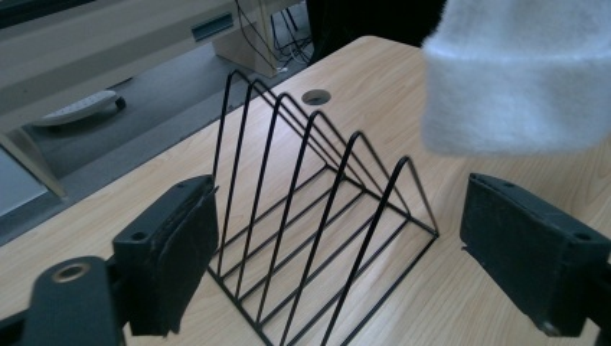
* **pixel (196, 98) distance from viewpoint:** 166.7 cm
* **closer one (pixel (59, 46), pixel (317, 287)):** pixel (317, 287)
* **pixel (297, 297)/pixel (95, 144) farther from lens:** pixel (95, 144)
* **dist pixel (324, 274) to pixel (59, 46):** 122.8 cm
* **pixel (324, 274) depth from viewpoint:** 30.6 cm
